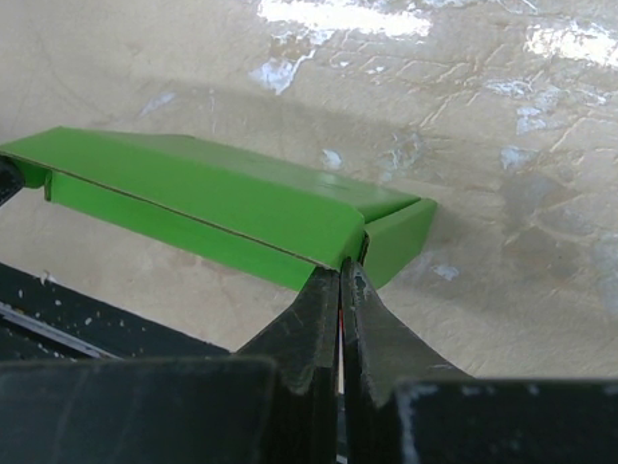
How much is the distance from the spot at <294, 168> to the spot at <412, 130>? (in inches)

2.0 inches

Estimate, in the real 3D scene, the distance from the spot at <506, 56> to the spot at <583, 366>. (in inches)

4.9 inches

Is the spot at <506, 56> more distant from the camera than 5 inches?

yes

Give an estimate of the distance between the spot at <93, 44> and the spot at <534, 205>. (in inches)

9.4 inches

